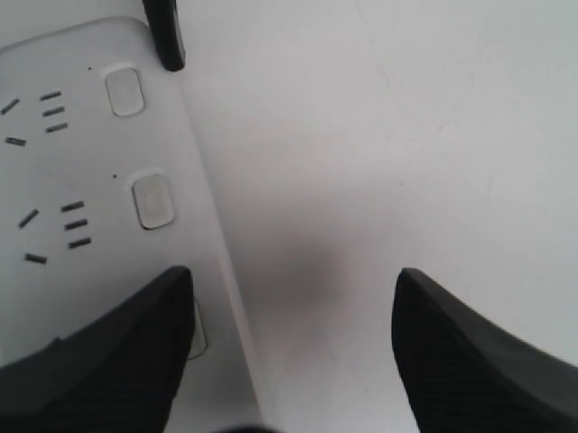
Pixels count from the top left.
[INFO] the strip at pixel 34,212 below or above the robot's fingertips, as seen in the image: above
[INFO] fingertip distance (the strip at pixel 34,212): 9.1 cm
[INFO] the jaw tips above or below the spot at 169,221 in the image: below
